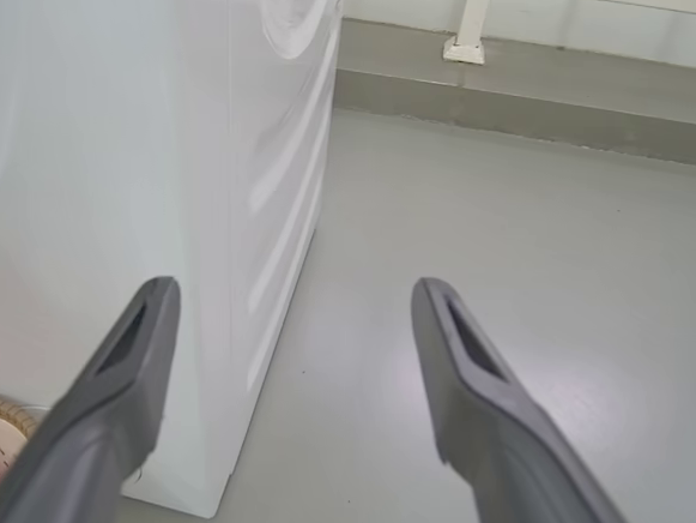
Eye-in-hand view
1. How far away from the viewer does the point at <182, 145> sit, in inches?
8.4
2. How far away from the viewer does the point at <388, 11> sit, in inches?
38.5
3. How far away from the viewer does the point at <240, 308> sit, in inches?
14.4
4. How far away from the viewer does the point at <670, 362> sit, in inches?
25.0
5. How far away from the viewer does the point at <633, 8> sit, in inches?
39.2
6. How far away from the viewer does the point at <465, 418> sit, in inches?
3.2
